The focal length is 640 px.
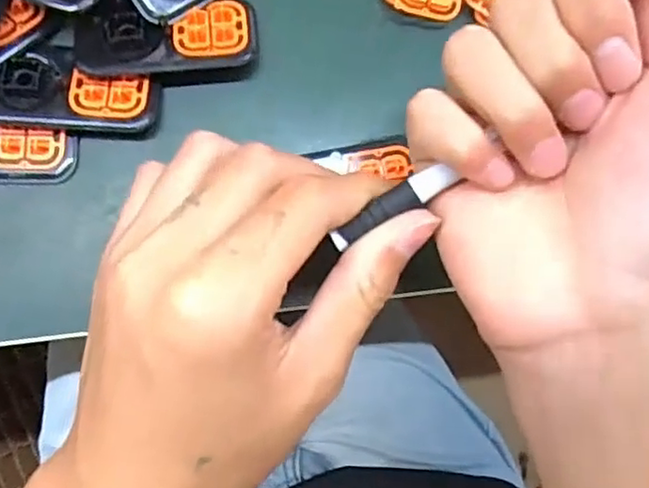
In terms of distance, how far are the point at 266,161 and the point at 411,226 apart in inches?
2.02

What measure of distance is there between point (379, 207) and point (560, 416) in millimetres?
87

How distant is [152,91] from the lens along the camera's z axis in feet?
0.894

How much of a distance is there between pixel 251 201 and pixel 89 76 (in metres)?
0.120

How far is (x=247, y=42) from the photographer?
27.3 centimetres

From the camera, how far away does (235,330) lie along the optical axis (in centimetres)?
17.8

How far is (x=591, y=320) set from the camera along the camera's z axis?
0.602 ft

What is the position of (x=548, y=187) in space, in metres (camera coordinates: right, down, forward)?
(0.073, -0.018, 0.205)

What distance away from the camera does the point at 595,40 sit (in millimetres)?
184

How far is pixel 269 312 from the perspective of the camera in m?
0.188

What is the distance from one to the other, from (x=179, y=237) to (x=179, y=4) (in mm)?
132

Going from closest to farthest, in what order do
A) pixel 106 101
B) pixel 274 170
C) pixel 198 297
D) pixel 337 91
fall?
pixel 198 297 → pixel 274 170 → pixel 106 101 → pixel 337 91

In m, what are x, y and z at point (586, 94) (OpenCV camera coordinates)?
(0.079, -0.045, 0.190)

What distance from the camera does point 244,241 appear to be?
185 mm

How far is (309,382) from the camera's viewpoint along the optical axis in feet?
0.674

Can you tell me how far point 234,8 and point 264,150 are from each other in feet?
0.343

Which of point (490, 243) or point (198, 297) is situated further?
point (490, 243)

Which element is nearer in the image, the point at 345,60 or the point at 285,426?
the point at 285,426

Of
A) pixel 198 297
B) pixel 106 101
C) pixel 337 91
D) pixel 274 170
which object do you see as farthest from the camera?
pixel 337 91

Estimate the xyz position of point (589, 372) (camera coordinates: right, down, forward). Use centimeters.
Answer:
(7.9, 3.8, 19.0)

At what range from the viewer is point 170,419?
0.619 feet

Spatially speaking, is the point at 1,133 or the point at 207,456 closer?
the point at 207,456

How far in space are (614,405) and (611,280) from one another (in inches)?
1.59
